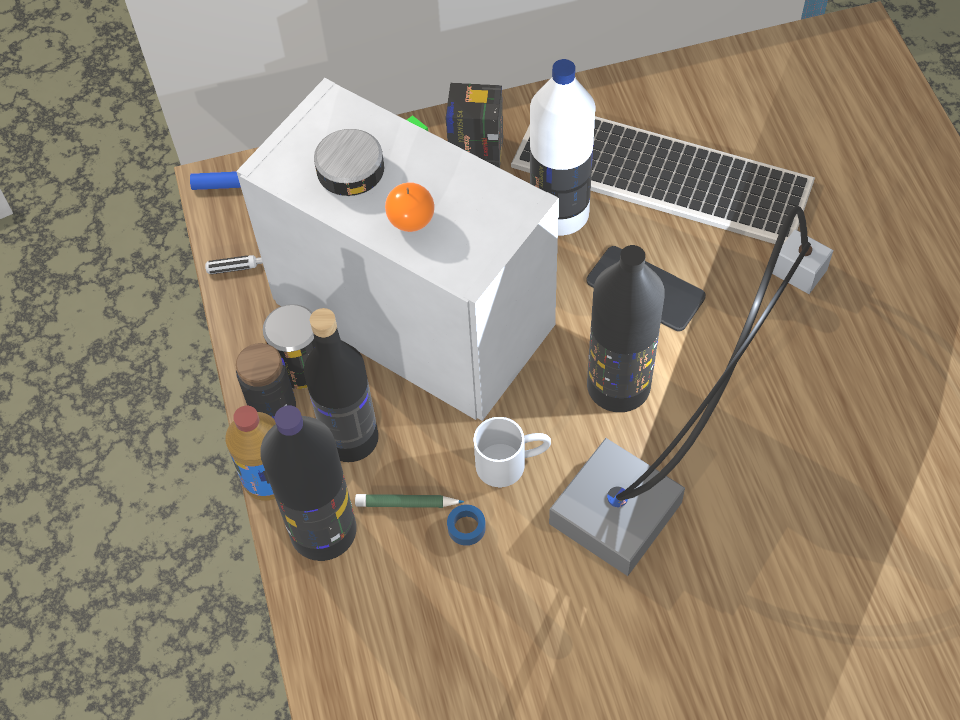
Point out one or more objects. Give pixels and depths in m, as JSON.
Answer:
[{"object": "marker", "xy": [404, 501], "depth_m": 1.848}, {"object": "bottle", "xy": [340, 389], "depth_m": 1.733}]

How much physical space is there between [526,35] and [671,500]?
1035mm

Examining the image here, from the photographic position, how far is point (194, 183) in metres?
2.119

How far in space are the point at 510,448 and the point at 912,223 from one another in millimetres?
694

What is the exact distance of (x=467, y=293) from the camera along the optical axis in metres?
1.675

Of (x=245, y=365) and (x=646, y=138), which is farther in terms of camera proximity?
(x=646, y=138)

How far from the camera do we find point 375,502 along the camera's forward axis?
1.850m

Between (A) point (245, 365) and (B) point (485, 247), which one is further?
(A) point (245, 365)

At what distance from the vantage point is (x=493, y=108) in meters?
2.045

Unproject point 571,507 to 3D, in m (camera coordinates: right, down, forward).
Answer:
(0.116, 0.188, 1.798)

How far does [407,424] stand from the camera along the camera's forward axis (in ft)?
6.310

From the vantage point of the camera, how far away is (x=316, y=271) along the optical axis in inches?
73.24

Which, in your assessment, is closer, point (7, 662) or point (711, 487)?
point (711, 487)

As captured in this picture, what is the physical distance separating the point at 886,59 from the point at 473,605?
1.110 m

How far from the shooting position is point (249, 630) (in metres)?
2.681

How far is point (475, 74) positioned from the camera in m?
2.541

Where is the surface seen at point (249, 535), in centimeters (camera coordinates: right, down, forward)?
(-45.4, 34.6, 278.0)

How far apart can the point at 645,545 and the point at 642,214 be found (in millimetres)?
543
